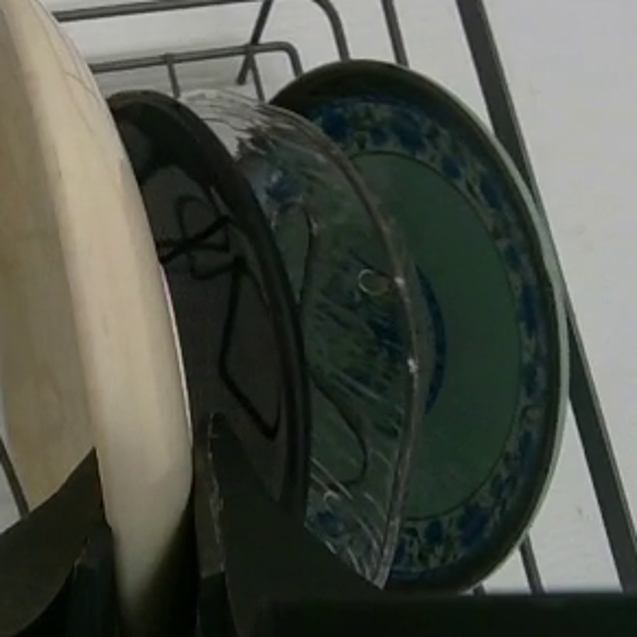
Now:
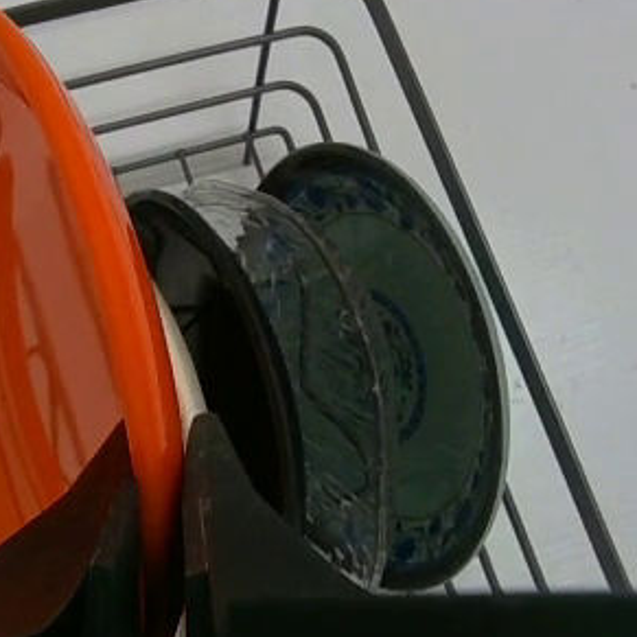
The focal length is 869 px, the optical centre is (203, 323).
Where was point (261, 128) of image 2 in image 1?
[266, 41]
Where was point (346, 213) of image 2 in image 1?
[369, 151]
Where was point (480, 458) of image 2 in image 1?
[506, 458]
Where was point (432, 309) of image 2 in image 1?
[470, 277]
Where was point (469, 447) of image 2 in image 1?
[495, 447]
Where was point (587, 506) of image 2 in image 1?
[619, 528]
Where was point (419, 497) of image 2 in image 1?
[420, 497]
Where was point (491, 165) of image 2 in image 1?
hidden
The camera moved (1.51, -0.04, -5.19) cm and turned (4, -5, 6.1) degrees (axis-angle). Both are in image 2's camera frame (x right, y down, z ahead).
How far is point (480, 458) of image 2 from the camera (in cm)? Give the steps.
Same point in image 1: (506, 458)
Lens distortion: small
Corrected for the turn = (506, 458) rotated by (-4, 5, -6.1) degrees = (615, 488)
Shift in x = 615 - 480 = 135 px
Pixels from centre = 615 - 203 = 412 px
Depth = (focal length * move right - pixels from centre * move ahead) / shift = (869 * 1.51 - 412 * (-5.19)) / 135 = (1312.19 - (-2138.28)) / 135 = 3450.47 / 135 = 25.6 cm
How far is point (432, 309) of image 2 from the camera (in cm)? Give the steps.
Same point in image 1: (470, 277)
Lens distortion: small
Corrected for the turn = (470, 277) rotated by (-4, 5, -6.1) degrees = (551, 304)
Shift in x = 551 - 432 = 119 px
Pixels from centre = 551 - 203 = 348 px
Depth = (focal length * move right - pixels from centre * move ahead) / shift = (869 * 1.51 - 348 * (-5.19)) / 119 = (1312.19 - (-1806.12)) / 119 = 3118.31 / 119 = 26.2 cm
